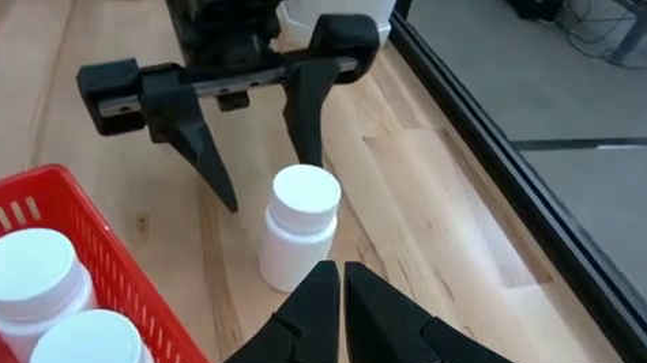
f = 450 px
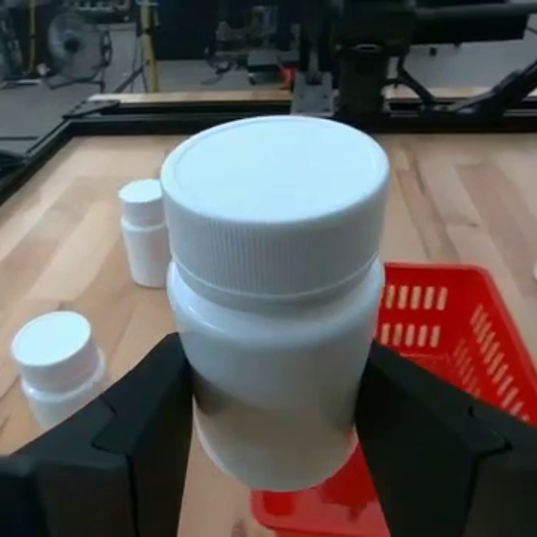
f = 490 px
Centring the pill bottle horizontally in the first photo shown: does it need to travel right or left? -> right
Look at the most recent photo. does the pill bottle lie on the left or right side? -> left
